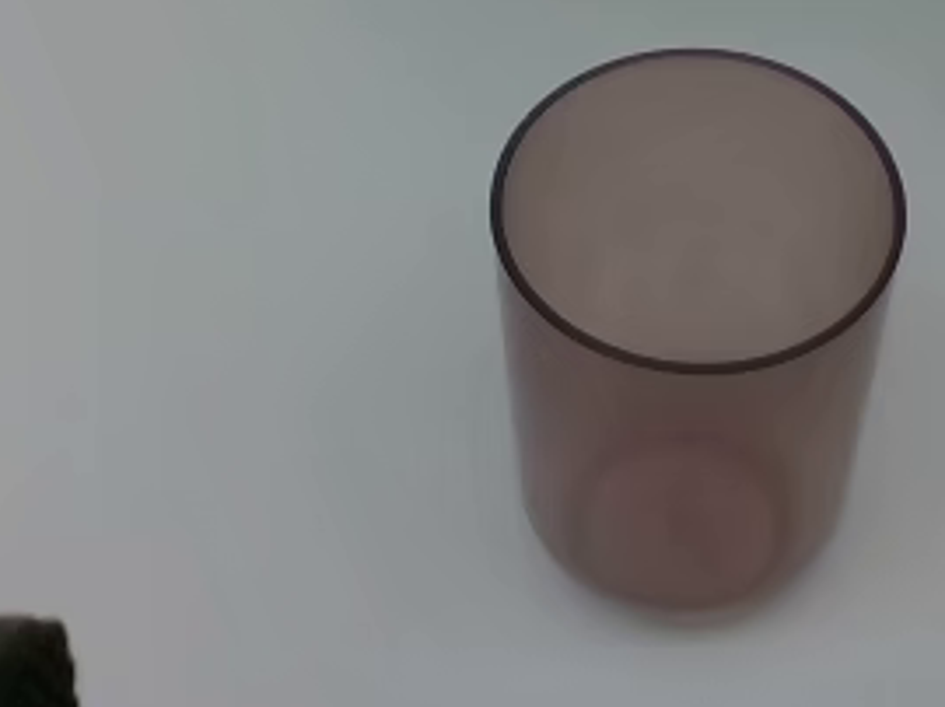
Is a finger opening of 10 centimetres too small for the mauve cup? Write 1 for yes and 0 for no.
Answer:
0
which way should the mauve cup move sideways to be horizontally centered in the image? one word please.
Answer:
left
